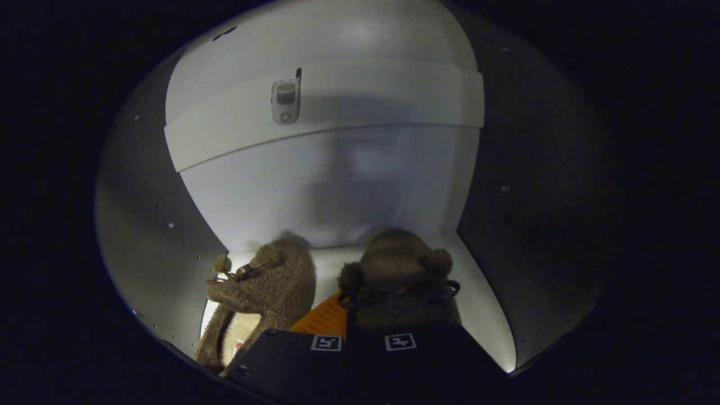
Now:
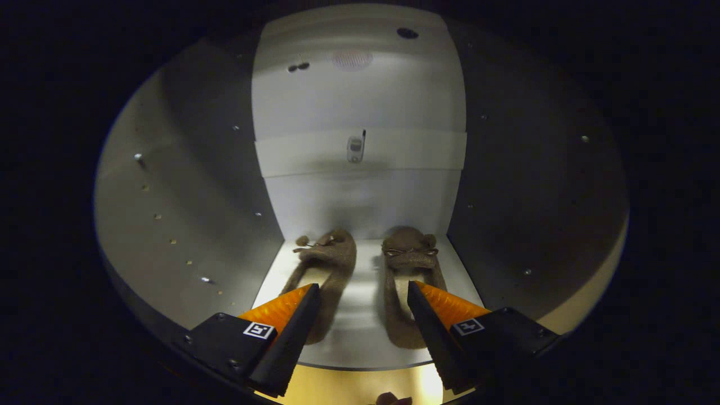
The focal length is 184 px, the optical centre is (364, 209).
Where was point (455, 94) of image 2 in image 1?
[451, 26]
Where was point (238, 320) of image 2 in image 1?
on the gripper
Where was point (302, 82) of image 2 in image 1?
out of view
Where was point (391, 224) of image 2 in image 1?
[373, 221]
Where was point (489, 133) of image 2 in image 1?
[521, 67]
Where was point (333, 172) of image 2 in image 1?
[257, 145]
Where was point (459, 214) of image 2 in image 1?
[479, 200]
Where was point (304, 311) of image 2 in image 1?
on the gripper
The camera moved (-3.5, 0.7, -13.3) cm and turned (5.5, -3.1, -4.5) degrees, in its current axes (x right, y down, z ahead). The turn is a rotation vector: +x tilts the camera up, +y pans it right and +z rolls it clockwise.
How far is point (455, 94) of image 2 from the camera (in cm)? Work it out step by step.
Same point in image 1: (451, 26)
Lens distortion: too large to triangulate
Depth ~ 20.5 cm
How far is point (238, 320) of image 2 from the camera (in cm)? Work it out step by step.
Same point in image 1: it moves with the camera, so can't triangulate
Depth ~ 6.5 cm
